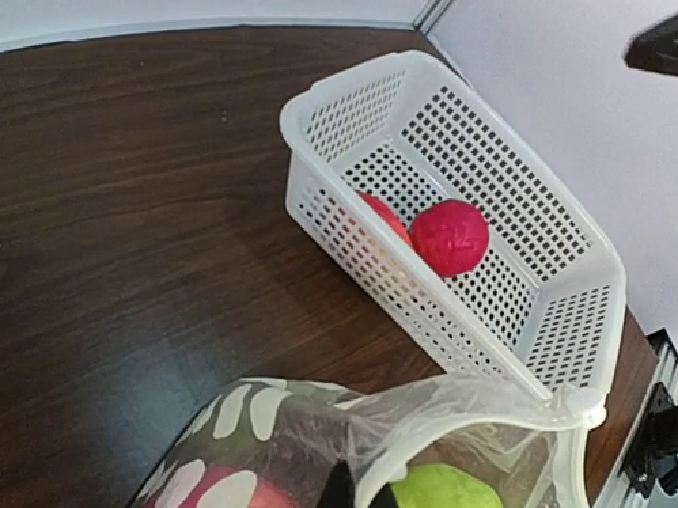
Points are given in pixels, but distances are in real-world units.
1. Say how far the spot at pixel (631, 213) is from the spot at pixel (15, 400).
803 mm.
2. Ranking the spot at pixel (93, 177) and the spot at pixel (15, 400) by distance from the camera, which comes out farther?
The spot at pixel (93, 177).
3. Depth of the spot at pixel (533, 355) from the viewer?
436 mm.
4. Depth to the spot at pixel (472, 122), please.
474 mm.
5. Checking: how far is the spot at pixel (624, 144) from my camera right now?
608 mm.
